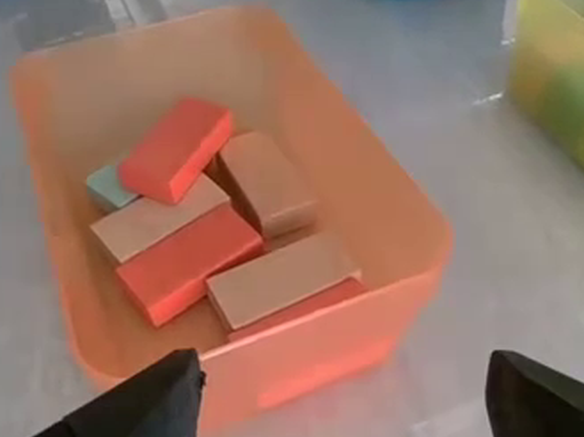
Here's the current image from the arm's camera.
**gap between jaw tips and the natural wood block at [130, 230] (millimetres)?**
The gap is 177 mm.

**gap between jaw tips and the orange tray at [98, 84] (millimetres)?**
The gap is 226 mm.

